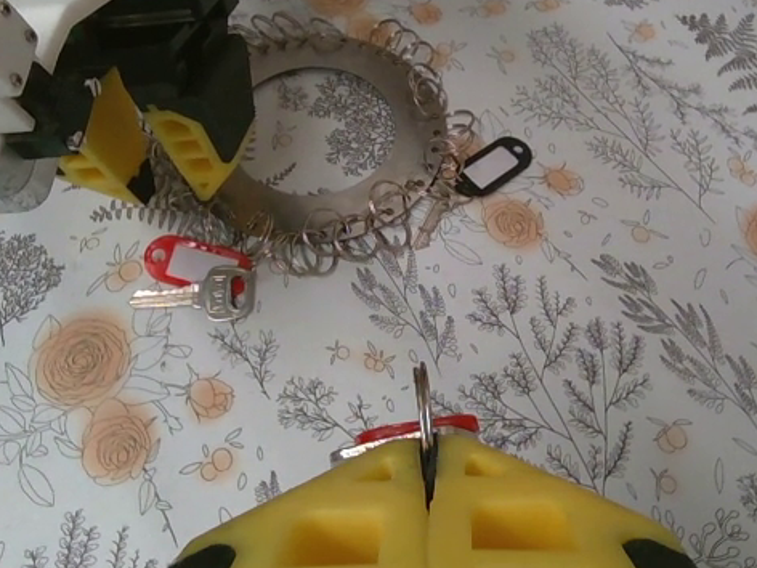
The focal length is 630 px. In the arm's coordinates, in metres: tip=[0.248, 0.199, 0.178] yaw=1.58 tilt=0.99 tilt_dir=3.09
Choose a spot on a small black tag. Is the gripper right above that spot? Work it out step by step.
Small black tag: at (501, 159)
Going straight down, the gripper lands at: (385, 556)
Error right in the picture ≈ 0.059 m
Error up in the picture ≈ 0.184 m
Picture right, in the arm's axes = (cos(yaw), sin(yaw)) = (cos(1.58), sin(1.58)) = (-0.009, 1.000)
Picture up, in the arm's axes = (-sin(yaw), cos(yaw)) = (-1.000, -0.009)
Move = error right · picture right + error up · picture up = 0.059 · (-0.009, 1.000) + 0.184 · (-1.000, -0.009) = (-0.185, 0.057) m
Goal = tip + move = (0.248, 0.199) + (-0.185, 0.057) = (0.063, 0.256) m
Distance to move = √((-0.185)² + 0.057²) = 0.194 m
Lined up (within 0.02 m)? 0.194 ≥ 0.02, so no
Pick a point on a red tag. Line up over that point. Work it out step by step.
Red tag: at (177, 260)
Going straight down, the gripper lands at: (385, 556)
Error right in the picture ≈ -0.096 m
Error up in the picture ≈ 0.120 m
Picture right, in the arm's axes = (cos(yaw), sin(yaw)) = (cos(1.58), sin(1.58)) = (-0.009, 1.000)
Picture up, in the arm's axes = (-sin(yaw), cos(yaw)) = (-1.000, -0.009)
Move = error right · picture right + error up · picture up = -0.096 · (-0.009, 1.000) + 0.120 · (-1.000, -0.009) = (-0.119, -0.097) m
Goal = tip + move = (0.248, 0.199) + (-0.119, -0.097) = (0.129, 0.102) m
Distance to move = √((-0.119)² + (-0.097)²) = 0.154 m
Already lined up (within 0.02 m)? 0.154 ≥ 0.02, so no
